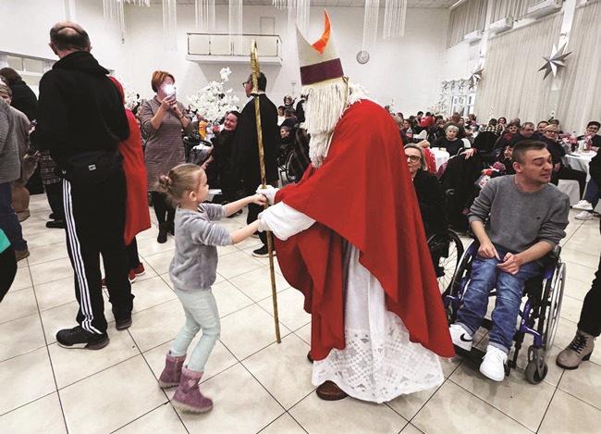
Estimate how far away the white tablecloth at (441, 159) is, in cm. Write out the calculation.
Endpoints: (431, 148), (438, 170)
True span ≈ 32.6 cm
Span in the image = √((438 - 431)² + (170 - 148)²) = 23 px
Focal length ≈ 350 px
Distance from the camera = focal length × true span / span in the image = 350 × 32.6 / 23 = 496.1 cm
